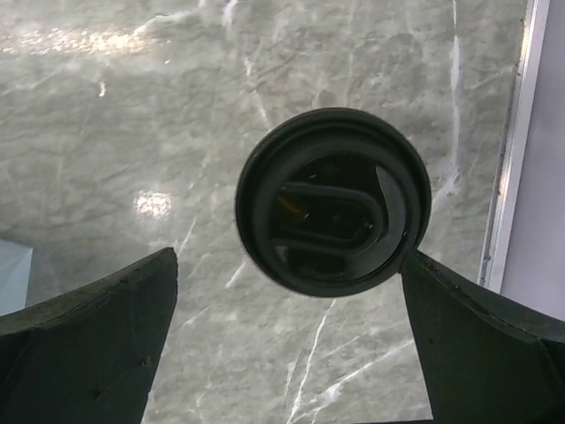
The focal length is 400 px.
Checking: how far is the point at (x=354, y=239) from my camera right now? A rough figure will do. Answer: Looks like 17cm.
Estimate the distance between the camera and the point at (x=466, y=391). A rough figure will do. Answer: Roughly 9cm from the viewpoint.
Determine whether the point at (x=420, y=5) or the point at (x=247, y=422) is closer to the camera. Answer: The point at (x=420, y=5), it seems.
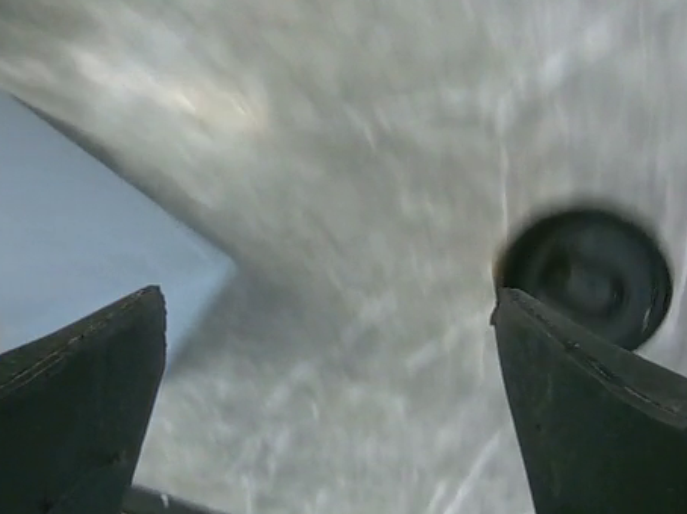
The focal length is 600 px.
Checking: how far is the point at (x=515, y=49) from my camera right now? A rough figure will do. Answer: Looks like 39cm.
Estimate the distance between the camera and the point at (x=357, y=442). A rough figure will do. Answer: Roughly 42cm from the viewpoint.
